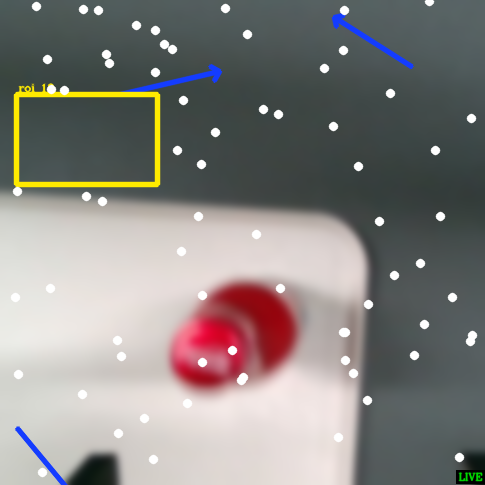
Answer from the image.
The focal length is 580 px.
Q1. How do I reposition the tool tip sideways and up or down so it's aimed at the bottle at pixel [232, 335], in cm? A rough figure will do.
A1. 3 centimetres left, 1 centimetre up

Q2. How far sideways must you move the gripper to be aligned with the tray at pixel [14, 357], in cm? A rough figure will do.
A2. 20 centimetres left

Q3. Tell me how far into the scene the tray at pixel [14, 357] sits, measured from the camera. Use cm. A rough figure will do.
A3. 39 centimetres

